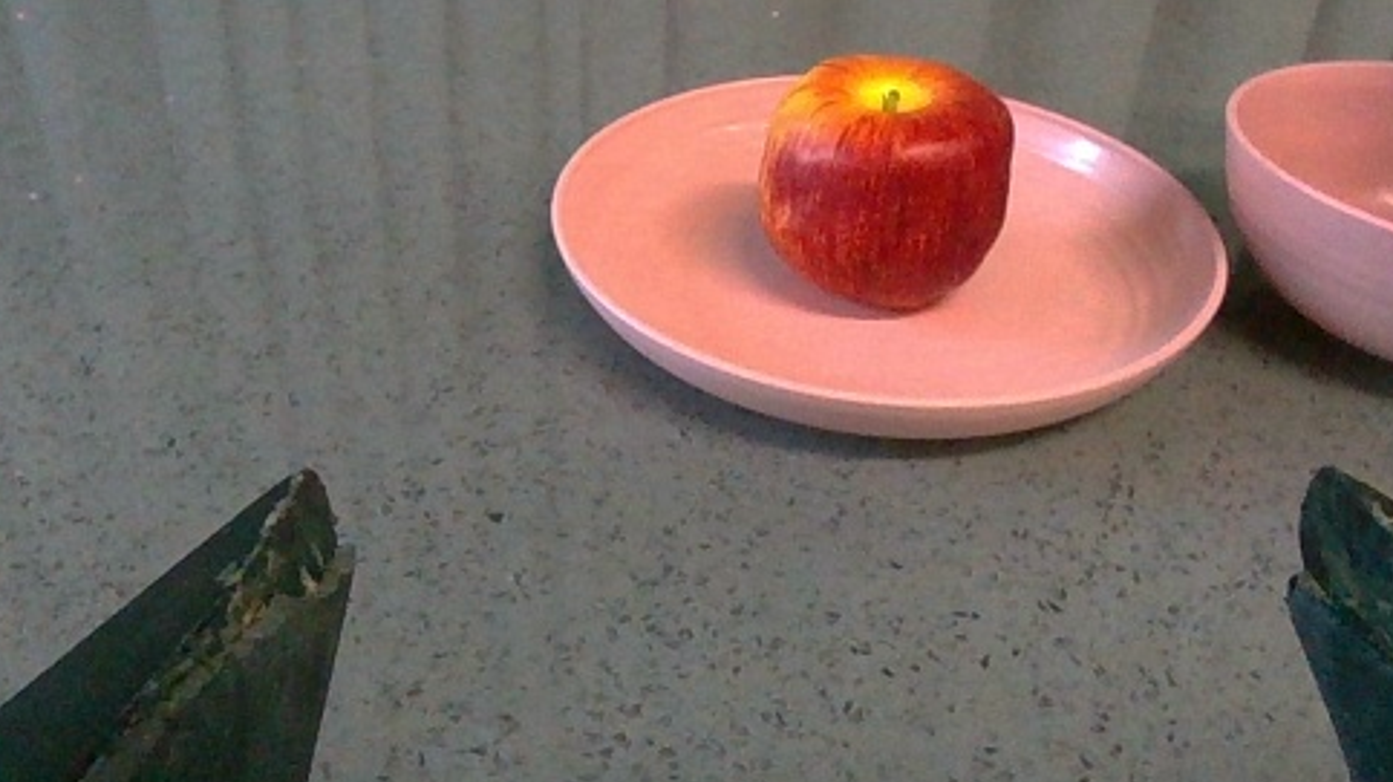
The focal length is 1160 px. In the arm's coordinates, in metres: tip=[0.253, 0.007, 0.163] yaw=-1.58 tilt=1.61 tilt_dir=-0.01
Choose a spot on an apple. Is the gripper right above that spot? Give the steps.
Apple: pixel (889, 180)
Going straight down, the gripper lands: below the image
Offset right in the image ~ 0.043 m
Offset up in the image ~ 0.191 m
Image right, in the arm's axes = (cos(yaw), sin(yaw)) = (cos(-1.58), sin(-1.58)) = (-0.009, -1.000)
Image up, in the arm's axes = (-sin(yaw), cos(yaw)) = (1.000, -0.009)
Move = offset right * image right + offset up * image up = 0.043 * (-0.009, -1.000) + 0.191 * (1.000, -0.009) = (0.191, -0.045) m
New position = tip + move = (0.253, 0.007) + (0.191, -0.045) = (0.444, -0.038) m
Length of the move = sqrt(0.191**2 + (-0.045)**2) = 0.196 m
Lined up (within 0.02 m)? 0.196 >= 0.02, so no
